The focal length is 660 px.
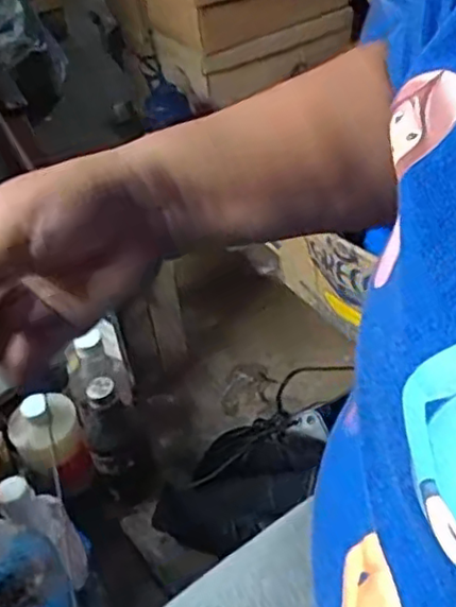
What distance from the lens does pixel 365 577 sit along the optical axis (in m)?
0.228

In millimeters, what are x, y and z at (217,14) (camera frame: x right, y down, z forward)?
(-17, -450, 998)

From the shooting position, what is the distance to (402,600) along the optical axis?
0.671 ft

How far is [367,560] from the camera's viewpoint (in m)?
0.226

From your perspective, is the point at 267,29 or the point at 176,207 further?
the point at 267,29

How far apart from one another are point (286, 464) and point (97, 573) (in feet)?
0.782

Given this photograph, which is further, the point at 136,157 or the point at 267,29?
the point at 267,29

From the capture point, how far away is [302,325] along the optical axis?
1022 mm

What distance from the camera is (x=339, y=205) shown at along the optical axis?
1.172 feet

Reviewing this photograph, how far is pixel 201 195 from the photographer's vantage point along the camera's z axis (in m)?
0.335

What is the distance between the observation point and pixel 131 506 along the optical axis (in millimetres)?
866

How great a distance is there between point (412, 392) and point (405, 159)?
69 mm

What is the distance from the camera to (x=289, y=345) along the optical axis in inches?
38.82

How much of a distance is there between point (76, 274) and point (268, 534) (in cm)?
19.3

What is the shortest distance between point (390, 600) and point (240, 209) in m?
0.196

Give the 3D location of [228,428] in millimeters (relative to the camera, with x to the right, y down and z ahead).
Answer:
(3, 168, 935)

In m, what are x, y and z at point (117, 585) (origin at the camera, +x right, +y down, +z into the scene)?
(-0.118, 0.308, 0.787)

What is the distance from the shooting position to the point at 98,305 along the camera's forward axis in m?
0.337

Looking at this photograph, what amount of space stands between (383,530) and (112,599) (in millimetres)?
644

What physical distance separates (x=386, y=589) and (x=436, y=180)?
129mm
